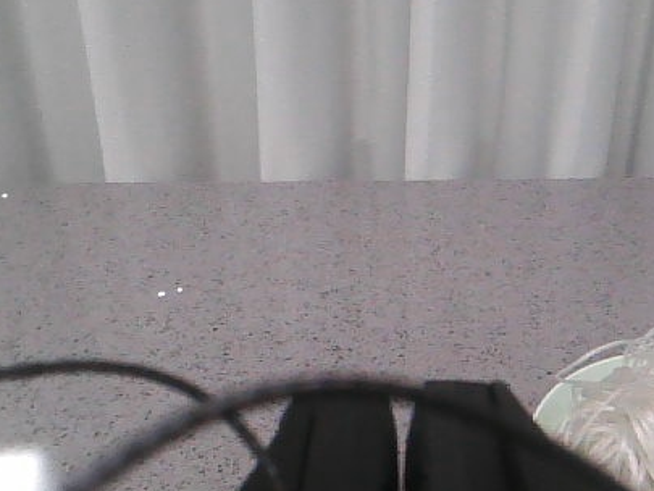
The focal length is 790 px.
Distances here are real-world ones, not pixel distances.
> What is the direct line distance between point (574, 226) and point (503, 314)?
roughly 14.2 centimetres
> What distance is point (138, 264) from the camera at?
roughly 58.0 centimetres
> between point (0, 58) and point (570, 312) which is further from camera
point (0, 58)
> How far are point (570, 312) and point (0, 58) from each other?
roughly 51.0 centimetres
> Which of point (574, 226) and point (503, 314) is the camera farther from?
point (574, 226)
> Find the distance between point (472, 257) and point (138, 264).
roughly 23.9 centimetres
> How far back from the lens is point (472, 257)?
roughly 56.6 centimetres
